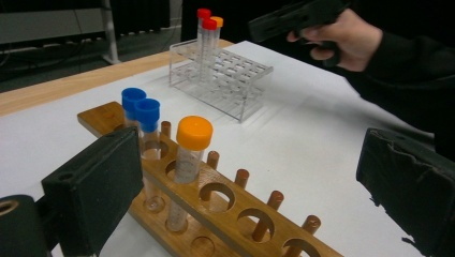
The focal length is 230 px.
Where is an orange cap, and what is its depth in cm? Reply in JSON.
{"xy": [194, 131], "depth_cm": 13.4}
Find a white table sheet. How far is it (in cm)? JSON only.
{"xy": [296, 142], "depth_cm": 34.6}
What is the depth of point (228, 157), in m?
0.301
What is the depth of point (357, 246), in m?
0.229
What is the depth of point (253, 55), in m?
0.618
